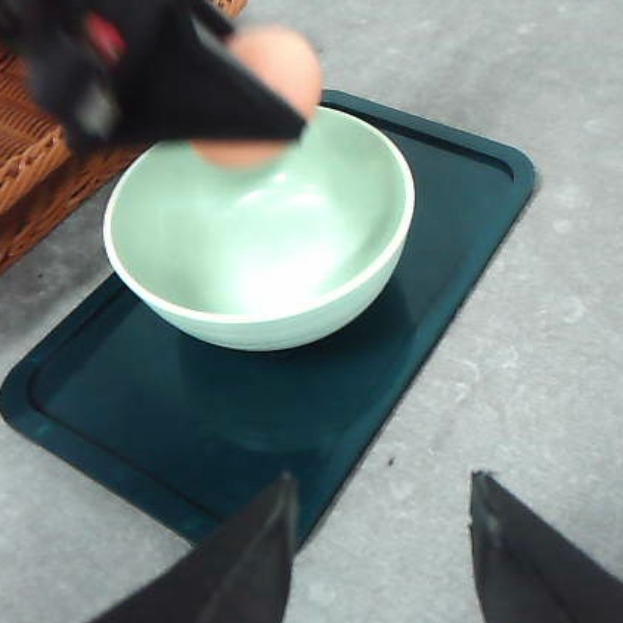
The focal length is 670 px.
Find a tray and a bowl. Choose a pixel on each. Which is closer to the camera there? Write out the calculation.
Tray: pixel (397, 369), depth ≈ 30.5 cm
Bowl: pixel (266, 235), depth ≈ 33.8 cm
Compare the depths: 30.5 < 33.8
Closer: tray
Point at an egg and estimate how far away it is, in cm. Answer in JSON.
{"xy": [284, 64], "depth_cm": 24.3}
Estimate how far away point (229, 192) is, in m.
0.332
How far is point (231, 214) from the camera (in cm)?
33.4
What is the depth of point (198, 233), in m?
0.326
